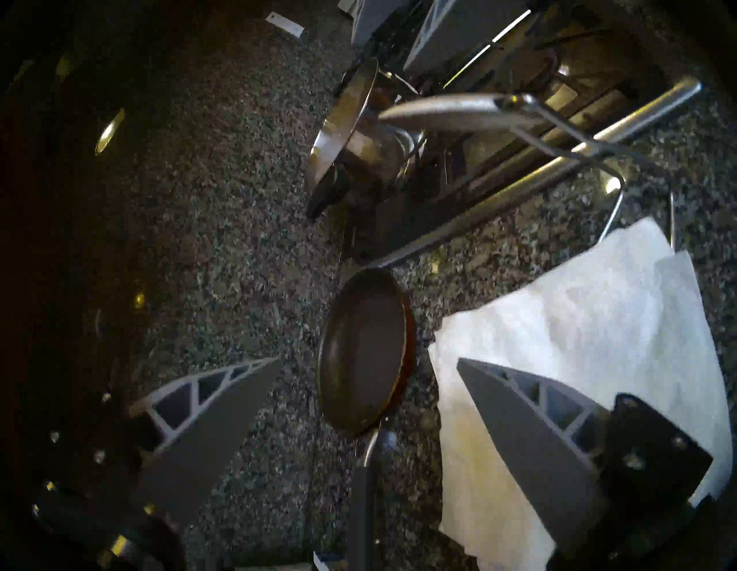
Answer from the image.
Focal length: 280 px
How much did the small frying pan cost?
Can't tell from the photo.
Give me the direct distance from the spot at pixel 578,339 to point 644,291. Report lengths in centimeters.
4.2 centimeters
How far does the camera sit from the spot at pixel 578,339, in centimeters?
14.2 centimeters
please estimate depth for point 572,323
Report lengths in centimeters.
14.7 centimeters
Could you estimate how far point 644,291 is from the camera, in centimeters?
11.6 centimeters
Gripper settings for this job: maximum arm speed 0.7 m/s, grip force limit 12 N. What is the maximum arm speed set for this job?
The maximum arm speed is set to 0.7 m/s.
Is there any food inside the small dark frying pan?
No, the frying pan is empty.
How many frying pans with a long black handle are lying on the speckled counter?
There is one.
